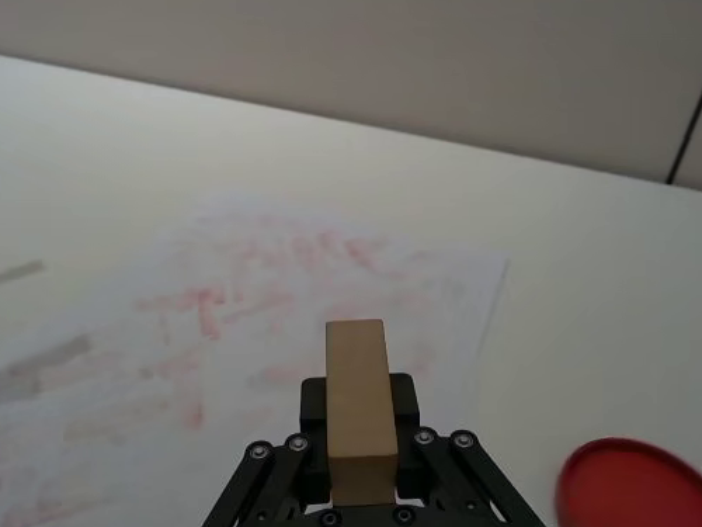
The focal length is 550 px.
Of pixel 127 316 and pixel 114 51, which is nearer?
pixel 127 316

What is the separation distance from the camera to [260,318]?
294 mm

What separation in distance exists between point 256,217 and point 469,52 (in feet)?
0.813

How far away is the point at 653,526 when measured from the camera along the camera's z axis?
0.660ft

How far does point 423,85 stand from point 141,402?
14.87 inches

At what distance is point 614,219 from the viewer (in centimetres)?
39.8

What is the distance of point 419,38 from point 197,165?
22.5 centimetres

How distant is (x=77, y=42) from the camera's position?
1.998ft

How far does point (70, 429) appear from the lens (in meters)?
0.233

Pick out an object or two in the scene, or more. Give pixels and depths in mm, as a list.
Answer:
- stamp (358, 399): 149 mm

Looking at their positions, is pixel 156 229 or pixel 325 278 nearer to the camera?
pixel 325 278

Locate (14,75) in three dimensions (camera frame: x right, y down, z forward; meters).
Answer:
(-0.363, -0.203, 0.583)

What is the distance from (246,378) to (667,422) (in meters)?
0.197

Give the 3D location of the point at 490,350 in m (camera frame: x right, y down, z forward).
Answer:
(0.072, 0.045, 0.286)

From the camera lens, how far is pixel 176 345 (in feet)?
0.903

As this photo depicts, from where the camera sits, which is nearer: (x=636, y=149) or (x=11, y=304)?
(x=11, y=304)

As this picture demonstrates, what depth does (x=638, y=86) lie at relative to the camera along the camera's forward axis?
442mm

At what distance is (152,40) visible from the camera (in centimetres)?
57.8
